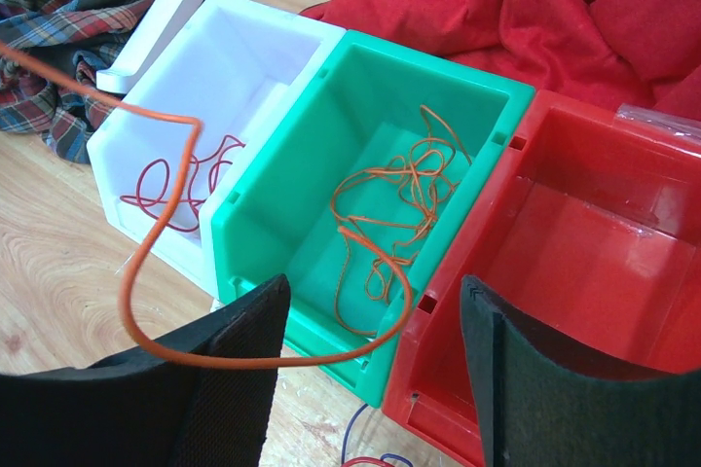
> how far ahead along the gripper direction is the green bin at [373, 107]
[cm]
The green bin at [373, 107] is 17.3 cm ahead.
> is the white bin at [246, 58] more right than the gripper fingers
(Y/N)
N.
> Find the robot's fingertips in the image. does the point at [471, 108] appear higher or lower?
The point at [471, 108] is higher in the image.
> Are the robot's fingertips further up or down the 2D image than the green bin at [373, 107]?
The robot's fingertips are further down in the 2D image.
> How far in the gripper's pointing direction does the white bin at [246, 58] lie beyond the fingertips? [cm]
Still 23.7 cm.
